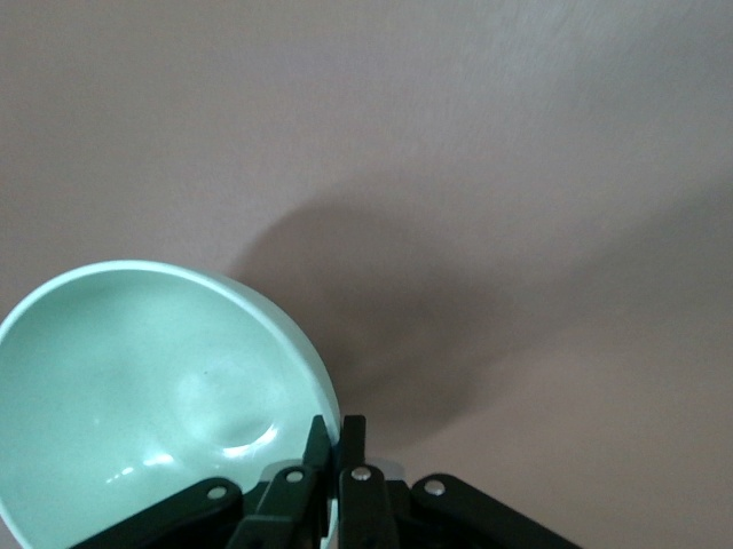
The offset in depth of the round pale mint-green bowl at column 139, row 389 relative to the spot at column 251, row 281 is -4 cm.
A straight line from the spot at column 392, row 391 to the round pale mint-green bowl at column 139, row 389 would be 12 cm long.
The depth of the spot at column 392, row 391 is 23 cm.
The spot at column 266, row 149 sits 21 cm from the camera.
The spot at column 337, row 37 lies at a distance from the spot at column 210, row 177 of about 9 cm.
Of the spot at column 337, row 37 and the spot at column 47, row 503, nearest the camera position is the spot at column 47, row 503.
